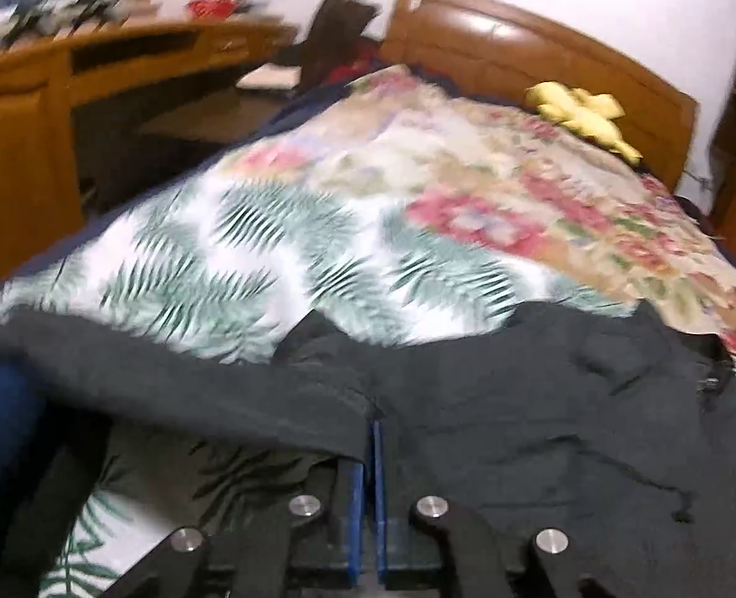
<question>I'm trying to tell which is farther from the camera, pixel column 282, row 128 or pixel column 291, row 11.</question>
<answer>Pixel column 291, row 11 lies farther out.</answer>
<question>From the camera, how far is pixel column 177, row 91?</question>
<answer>That's 99.6 cm.</answer>
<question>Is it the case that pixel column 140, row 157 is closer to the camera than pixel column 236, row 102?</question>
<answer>yes</answer>
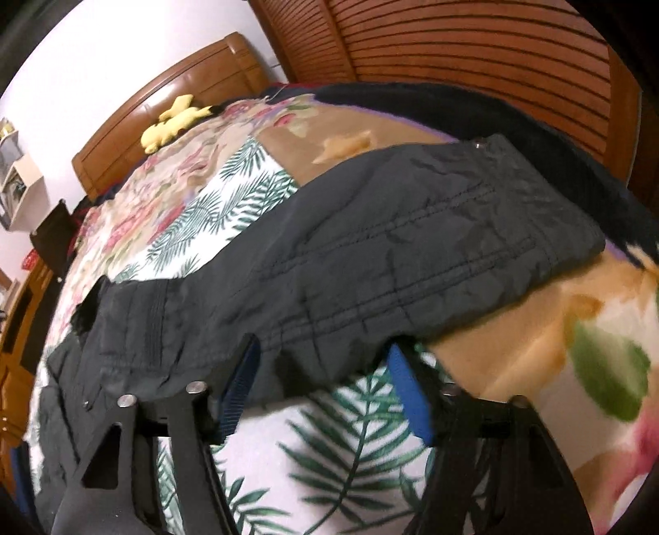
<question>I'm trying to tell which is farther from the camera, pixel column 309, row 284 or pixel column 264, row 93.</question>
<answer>Pixel column 264, row 93 lies farther out.</answer>
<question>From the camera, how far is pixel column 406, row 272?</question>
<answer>That's 11.7 cm.</answer>
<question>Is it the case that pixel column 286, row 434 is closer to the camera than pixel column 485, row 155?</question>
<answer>yes</answer>
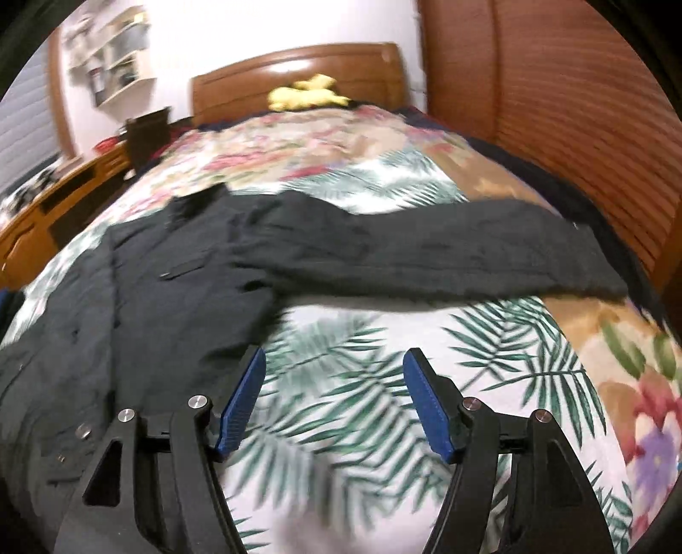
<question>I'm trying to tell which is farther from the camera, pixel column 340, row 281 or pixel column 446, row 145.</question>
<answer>Pixel column 446, row 145 lies farther out.</answer>
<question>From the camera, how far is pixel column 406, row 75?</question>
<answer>That's 131.7 cm.</answer>
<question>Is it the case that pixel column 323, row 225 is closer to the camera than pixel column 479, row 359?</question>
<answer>no</answer>
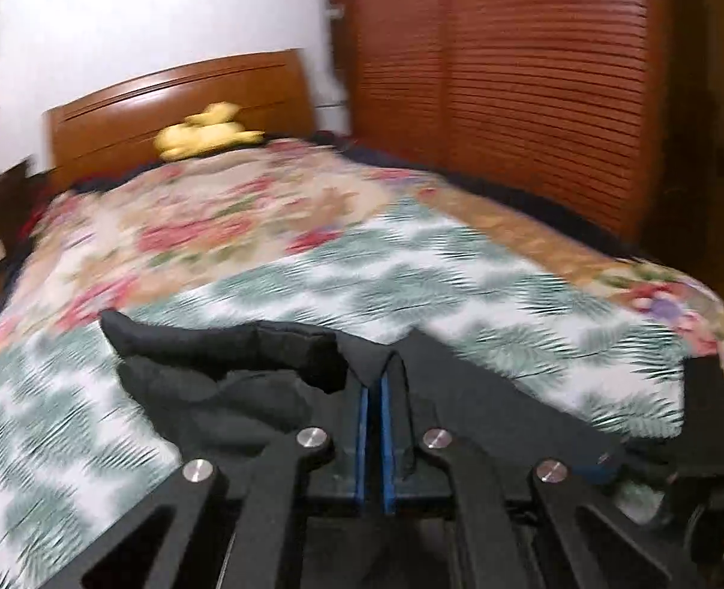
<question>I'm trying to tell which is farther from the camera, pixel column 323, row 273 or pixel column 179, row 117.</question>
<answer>Pixel column 179, row 117 lies farther out.</answer>
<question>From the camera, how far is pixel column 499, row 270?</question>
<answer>That's 60.2 cm.</answer>
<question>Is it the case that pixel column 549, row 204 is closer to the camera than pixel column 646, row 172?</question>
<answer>no</answer>
